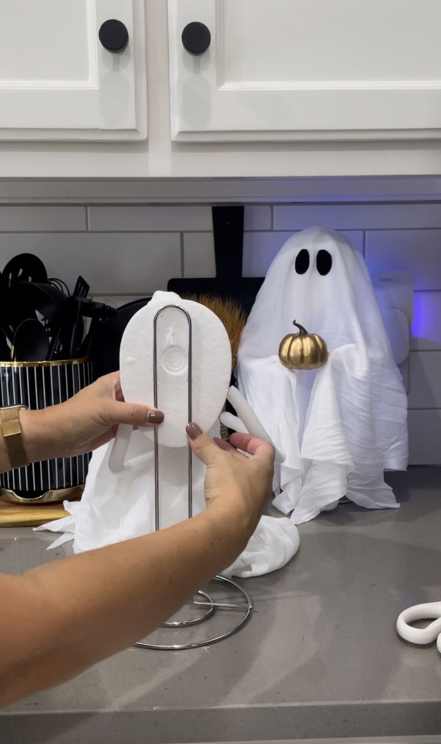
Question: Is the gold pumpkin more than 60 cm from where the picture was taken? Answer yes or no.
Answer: yes

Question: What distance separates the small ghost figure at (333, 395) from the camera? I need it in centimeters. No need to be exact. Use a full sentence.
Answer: The camera sees the small ghost figure at (333, 395) at a depth of 108 cm.

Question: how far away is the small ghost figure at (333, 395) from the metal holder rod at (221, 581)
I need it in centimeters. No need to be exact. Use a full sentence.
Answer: The segment joining the metal holder rod at (221, 581) and the small ghost figure at (333, 395) has a length of 27 cm.

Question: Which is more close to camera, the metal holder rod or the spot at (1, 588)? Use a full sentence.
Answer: Checking the metal holder rod against the spot at (1, 588), the one with less depth is the spot at (1, 588).

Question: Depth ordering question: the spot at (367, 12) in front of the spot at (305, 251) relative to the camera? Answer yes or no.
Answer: yes

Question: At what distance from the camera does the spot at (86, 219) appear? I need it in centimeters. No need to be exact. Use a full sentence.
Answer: The spot at (86, 219) sits 121 cm from the camera.

